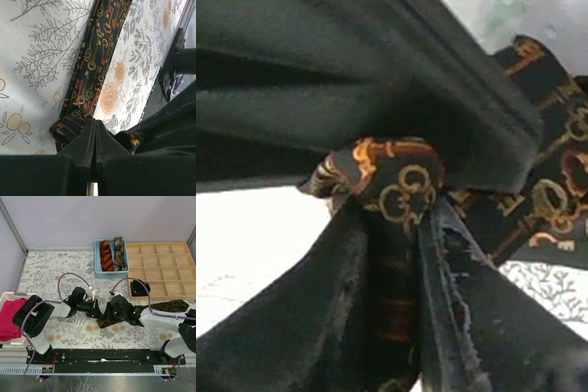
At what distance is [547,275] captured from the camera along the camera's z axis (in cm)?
20.3

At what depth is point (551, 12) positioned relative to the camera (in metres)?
0.185

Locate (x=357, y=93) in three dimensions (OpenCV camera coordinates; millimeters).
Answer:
(-6, -18, 141)

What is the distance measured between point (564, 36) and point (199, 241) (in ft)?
0.496

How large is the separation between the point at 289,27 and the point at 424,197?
0.115 feet

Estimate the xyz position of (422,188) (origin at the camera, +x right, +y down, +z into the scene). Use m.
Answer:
(0.005, -0.001, 0.128)

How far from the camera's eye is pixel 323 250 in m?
0.112

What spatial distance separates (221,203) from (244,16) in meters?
0.145

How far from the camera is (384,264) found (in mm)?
128

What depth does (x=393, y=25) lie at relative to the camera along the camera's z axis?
0.422 ft

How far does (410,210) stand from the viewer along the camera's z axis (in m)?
0.127

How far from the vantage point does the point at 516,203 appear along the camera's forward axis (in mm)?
164

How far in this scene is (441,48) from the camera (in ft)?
0.449

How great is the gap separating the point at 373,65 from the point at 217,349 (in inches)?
2.70

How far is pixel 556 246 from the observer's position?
0.198m

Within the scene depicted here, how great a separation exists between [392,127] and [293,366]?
7.8 cm

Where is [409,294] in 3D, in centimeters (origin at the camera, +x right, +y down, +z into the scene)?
(0.3, 1.5, 12.8)
